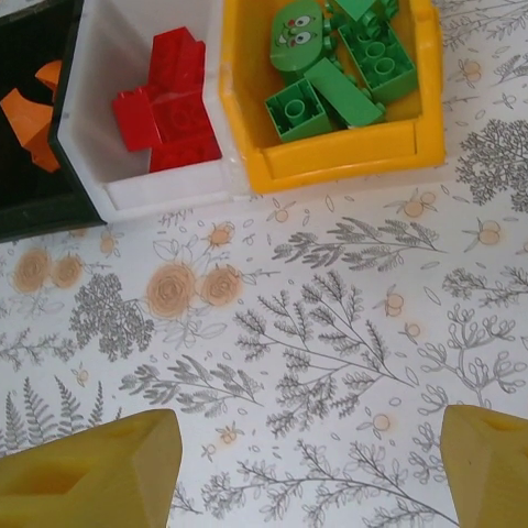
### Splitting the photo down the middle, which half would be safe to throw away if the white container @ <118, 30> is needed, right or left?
right

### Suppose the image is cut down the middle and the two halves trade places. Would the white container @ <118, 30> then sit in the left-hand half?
no

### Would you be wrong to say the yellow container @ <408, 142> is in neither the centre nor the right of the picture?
yes

